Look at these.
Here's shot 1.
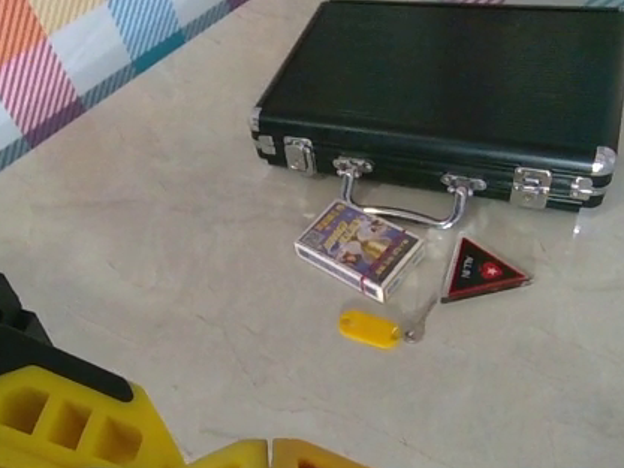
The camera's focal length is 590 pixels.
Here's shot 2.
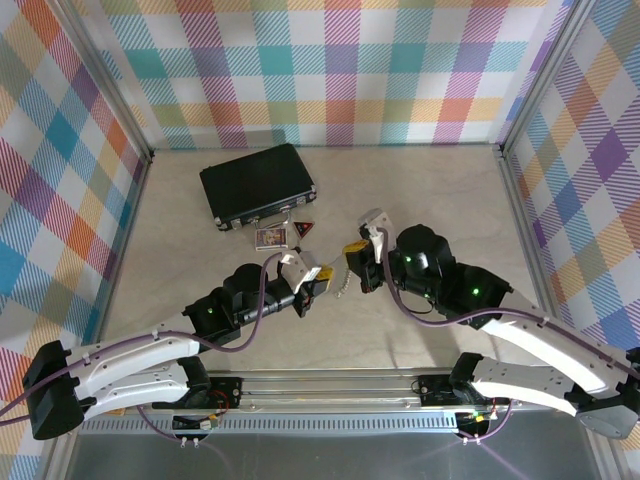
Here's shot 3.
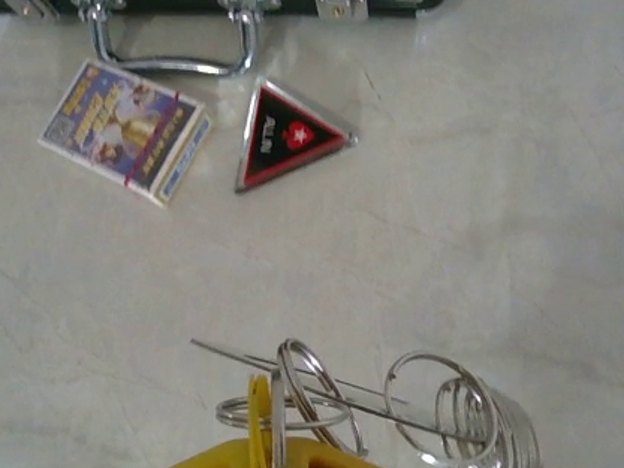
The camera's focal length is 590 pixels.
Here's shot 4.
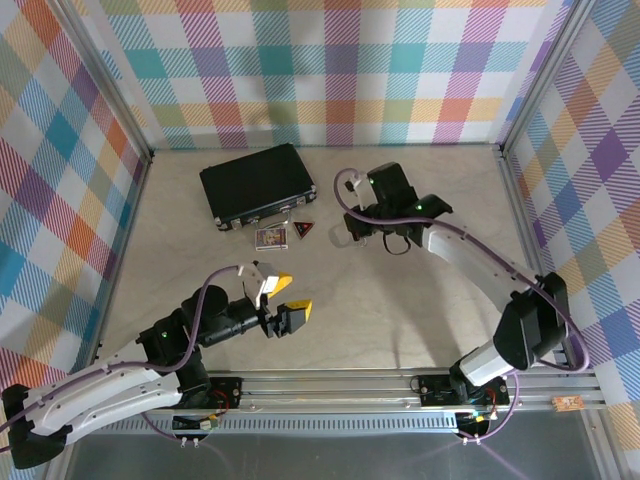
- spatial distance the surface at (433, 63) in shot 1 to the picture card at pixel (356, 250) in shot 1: 19 cm
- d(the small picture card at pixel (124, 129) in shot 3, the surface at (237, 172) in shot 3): 7 cm
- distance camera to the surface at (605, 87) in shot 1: 48 cm
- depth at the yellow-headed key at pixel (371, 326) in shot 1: 44 cm
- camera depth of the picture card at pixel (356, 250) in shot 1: 47 cm
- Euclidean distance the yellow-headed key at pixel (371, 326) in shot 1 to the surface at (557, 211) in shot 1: 18 cm
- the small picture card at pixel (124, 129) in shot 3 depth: 32 cm
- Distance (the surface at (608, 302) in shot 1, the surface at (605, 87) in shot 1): 17 cm
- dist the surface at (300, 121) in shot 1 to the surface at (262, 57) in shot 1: 23 cm
